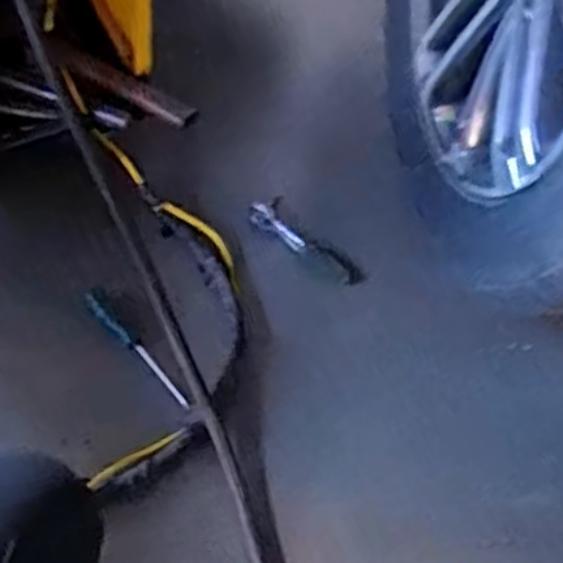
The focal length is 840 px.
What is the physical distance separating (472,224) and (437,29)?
0.852 feet

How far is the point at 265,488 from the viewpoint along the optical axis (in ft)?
2.87

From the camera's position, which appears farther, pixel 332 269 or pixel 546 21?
pixel 332 269

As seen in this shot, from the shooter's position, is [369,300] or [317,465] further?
[369,300]

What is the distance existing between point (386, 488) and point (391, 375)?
0.14 m

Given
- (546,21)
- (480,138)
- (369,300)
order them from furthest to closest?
1. (369,300)
2. (480,138)
3. (546,21)

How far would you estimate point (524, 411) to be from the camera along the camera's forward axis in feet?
3.17

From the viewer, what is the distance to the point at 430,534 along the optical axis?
875 millimetres

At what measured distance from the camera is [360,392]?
0.96m

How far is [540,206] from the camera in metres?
0.76

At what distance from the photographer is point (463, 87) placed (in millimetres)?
963

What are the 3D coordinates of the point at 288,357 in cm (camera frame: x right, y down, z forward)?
(0.6, 8.9, 96.8)

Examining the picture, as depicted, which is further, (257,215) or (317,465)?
(257,215)

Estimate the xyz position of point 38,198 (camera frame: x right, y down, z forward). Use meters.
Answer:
(-0.305, -0.104, 1.031)

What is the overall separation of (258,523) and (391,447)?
0.17m

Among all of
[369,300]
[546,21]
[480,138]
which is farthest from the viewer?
[369,300]

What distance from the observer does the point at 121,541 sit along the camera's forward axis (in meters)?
0.83

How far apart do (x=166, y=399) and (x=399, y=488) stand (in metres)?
0.27

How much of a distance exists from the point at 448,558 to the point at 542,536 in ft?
0.33

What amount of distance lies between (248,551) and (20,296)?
0.41m

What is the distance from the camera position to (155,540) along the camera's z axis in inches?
32.77

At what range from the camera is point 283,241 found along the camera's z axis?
1.02m

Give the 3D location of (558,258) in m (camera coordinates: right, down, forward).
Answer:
(0.218, -0.016, 0.726)
